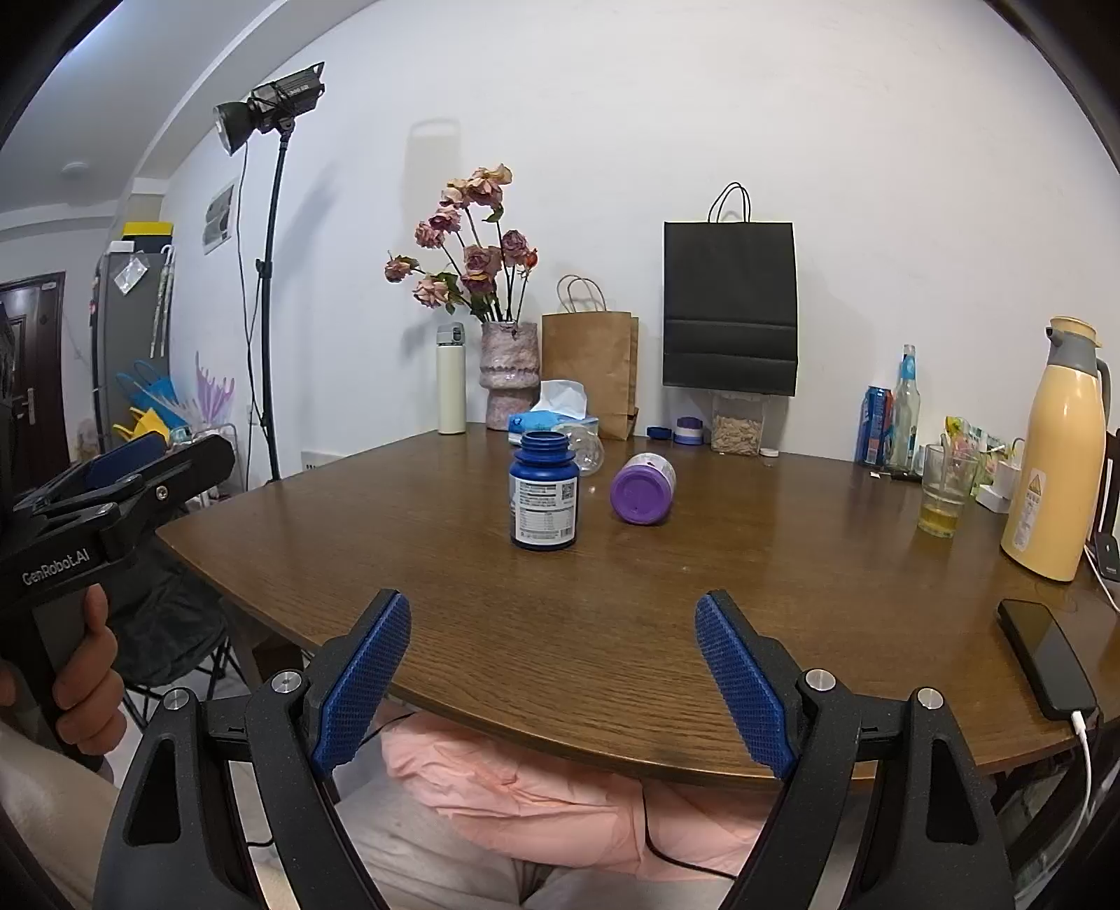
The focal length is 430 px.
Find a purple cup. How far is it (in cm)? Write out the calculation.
Pixel: (645, 488)
Endpoints: (611, 483), (674, 494)
Size in the image = sqrt((674 - 611)^2 + (494 - 483)^2) = 64 px
Physical size ≈ 6.4 cm
Distance from the camera = focal length * physical size / size in the image = 430 * 6.4 / 64 = 43.0 cm
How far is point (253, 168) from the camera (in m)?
1.13
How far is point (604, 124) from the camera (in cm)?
73.1
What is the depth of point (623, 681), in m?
0.21
